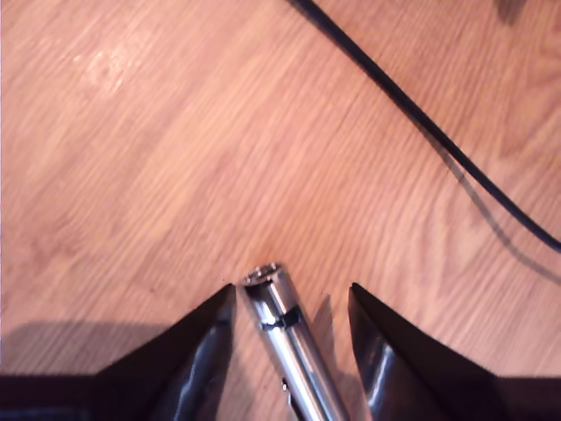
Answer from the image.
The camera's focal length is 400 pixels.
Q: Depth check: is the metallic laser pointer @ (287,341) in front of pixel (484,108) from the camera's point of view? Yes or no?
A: yes
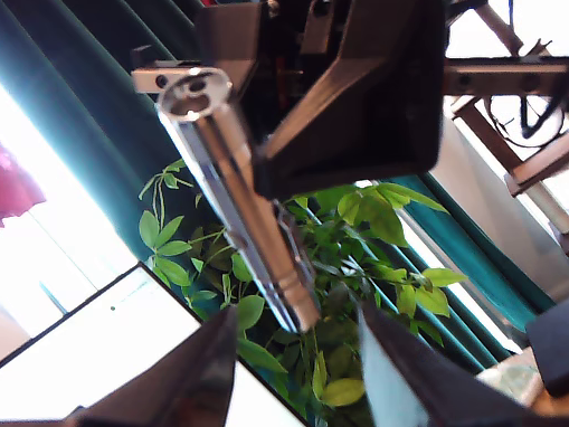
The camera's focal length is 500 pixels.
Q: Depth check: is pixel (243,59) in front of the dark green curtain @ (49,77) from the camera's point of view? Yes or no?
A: yes
